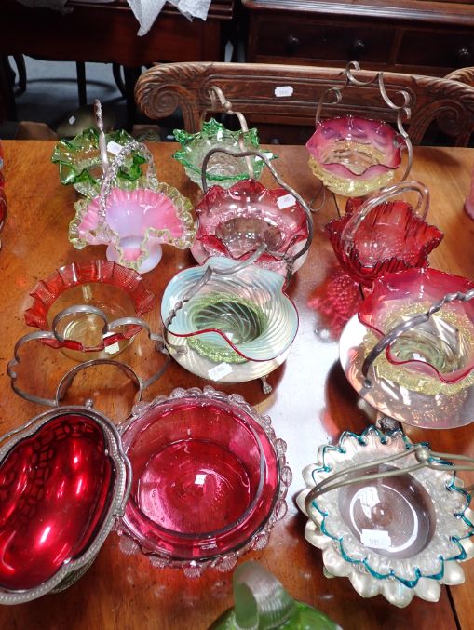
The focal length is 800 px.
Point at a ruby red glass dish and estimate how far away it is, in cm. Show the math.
Pixel: (383, 240)
Endpoints: (332, 246), (442, 234)
Size in the image = √((442 − 332)² + (246 − 234)²) = 111 px
Real size ≈ 16.0 cm
Depth = focal length × real size / size in the image = 800 × 16.0 / 111 = 115.3 cm
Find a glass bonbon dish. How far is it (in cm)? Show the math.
Pixel: (201, 480)
Endpoints: (188, 575), (214, 391)
Size in the image = √((214 − 188)² + (575 − 391)²) = 186 px
Real size ≈ 21.3 cm
Depth = focal length × real size / size in the image = 800 × 21.3 / 186 = 91.6 cm
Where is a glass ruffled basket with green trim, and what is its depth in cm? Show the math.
Pixel: (221, 161)
Endpoints: (181, 148), (276, 156)
Size in the image = √((276 − 181)² + (156 − 148)²) = 95 px
Real size ≈ 15.1 cm
Depth = focal length × real size / size in the image = 800 × 15.1 / 95 = 127.2 cm
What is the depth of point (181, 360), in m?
0.991
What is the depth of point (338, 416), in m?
0.988
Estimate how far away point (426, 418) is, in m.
0.976
